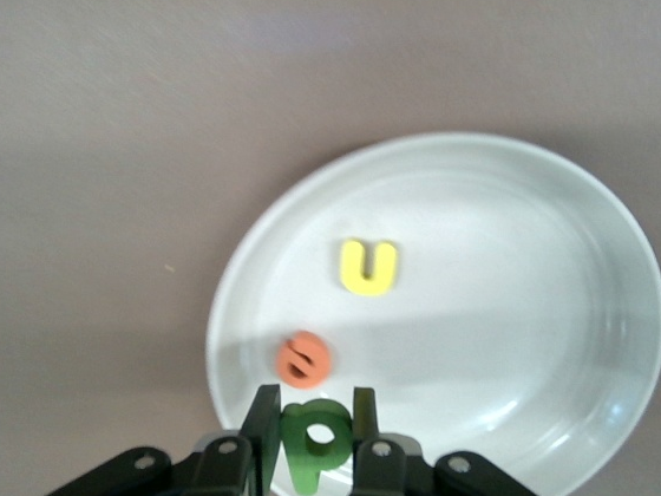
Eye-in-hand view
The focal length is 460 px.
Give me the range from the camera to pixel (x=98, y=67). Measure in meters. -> 0.185
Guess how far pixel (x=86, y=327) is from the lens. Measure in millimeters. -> 221
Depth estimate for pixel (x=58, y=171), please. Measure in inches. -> 7.8
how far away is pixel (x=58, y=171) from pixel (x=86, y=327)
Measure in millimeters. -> 74
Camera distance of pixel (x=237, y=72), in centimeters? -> 18.5
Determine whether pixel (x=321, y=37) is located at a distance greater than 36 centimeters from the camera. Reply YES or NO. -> NO
